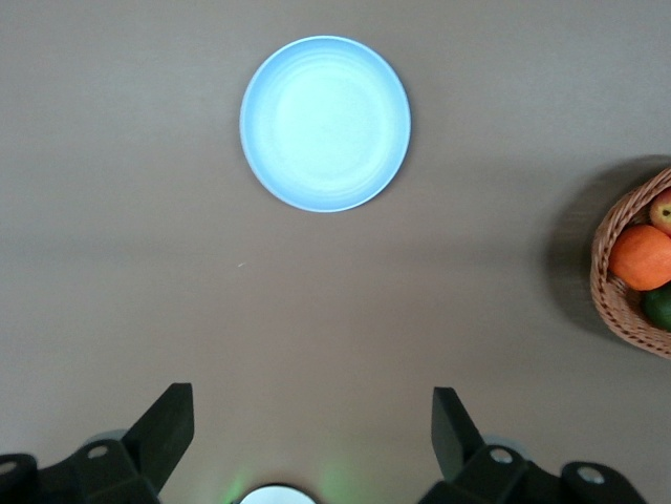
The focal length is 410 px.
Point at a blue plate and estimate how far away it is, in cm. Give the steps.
Position in the image: (325, 114)
Edge pixels: (325, 36), (325, 211)
Size in pixels = 211 − 36 = 175 px
Physical size ≈ 19.9 cm
Distance = focal length × physical size ÷ size in pixels = 410 × 19.9 ÷ 175 = 46.6 cm
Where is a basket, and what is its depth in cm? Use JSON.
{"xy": [619, 301], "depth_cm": 52.0}
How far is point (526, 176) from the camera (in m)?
0.51
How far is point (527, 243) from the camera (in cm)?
53.4
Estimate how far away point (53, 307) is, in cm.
59.5
